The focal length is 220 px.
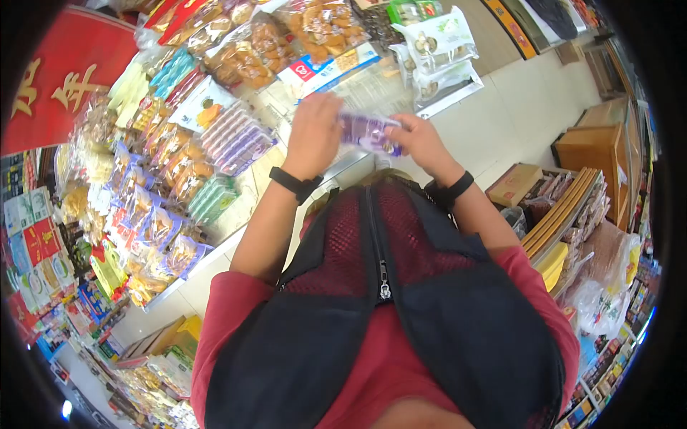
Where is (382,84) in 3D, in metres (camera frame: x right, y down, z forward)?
(0.133, -0.325, 0.491)

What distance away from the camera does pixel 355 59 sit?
1.424ft

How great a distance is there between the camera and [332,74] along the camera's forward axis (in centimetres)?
44.7

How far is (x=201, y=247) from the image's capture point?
552 mm

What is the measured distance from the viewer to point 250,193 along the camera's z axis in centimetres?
58.1

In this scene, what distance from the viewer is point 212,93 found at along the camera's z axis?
0.41 metres

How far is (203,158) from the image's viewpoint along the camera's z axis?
49.3cm

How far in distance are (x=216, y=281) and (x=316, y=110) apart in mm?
306

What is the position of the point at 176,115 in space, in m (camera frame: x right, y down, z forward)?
(-0.380, -0.234, 0.405)

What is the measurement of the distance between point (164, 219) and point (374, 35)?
0.74 m

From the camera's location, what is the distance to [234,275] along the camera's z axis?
0.30 m

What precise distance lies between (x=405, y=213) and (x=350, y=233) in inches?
3.02

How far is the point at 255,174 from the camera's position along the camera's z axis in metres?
0.57

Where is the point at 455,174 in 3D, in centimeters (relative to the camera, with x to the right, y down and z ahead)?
(20.0, -5.9, 30.9)

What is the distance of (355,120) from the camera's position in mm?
379

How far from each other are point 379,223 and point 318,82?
1.245 feet

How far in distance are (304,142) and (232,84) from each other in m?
0.37

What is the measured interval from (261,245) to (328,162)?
0.542ft
